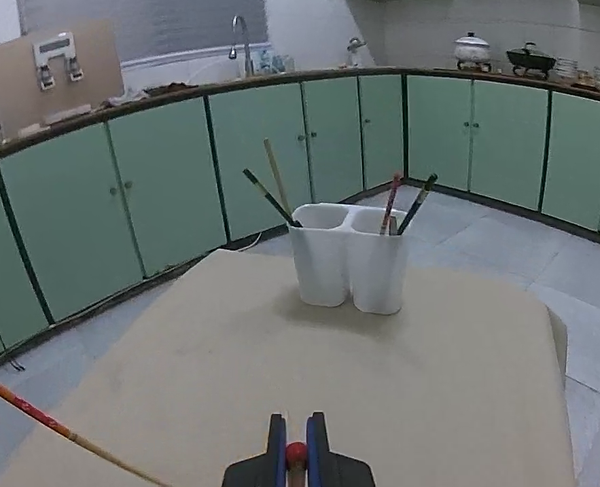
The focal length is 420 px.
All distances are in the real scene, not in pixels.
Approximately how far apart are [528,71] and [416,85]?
70.8cm

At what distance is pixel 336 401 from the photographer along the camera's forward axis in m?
0.407

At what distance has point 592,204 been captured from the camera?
1793 millimetres

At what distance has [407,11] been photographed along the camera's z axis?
2749 mm

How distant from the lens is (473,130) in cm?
222.1

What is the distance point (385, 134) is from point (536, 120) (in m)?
0.913

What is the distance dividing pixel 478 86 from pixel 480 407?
218.0cm

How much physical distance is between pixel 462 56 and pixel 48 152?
2266mm

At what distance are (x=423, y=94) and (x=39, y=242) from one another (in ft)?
7.210

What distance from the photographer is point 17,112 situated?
131.9 centimetres

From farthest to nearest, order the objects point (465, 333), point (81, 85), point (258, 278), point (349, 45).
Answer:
point (349, 45)
point (81, 85)
point (258, 278)
point (465, 333)

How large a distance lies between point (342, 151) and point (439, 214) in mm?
631

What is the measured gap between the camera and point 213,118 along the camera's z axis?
1698mm

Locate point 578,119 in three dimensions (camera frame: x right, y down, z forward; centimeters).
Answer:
(138.2, -69.1, 170.5)

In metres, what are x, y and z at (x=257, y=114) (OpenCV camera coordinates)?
(-0.188, -0.588, 1.821)

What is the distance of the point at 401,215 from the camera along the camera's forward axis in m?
0.531

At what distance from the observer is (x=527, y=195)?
209.3 centimetres

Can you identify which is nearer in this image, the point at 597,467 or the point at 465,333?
the point at 465,333

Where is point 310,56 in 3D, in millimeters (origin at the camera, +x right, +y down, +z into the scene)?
(74, -1268, 2608)

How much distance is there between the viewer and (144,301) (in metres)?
1.612

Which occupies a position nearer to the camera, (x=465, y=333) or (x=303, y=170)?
(x=465, y=333)

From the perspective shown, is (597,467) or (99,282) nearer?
(597,467)

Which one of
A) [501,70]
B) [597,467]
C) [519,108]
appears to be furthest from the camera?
[501,70]
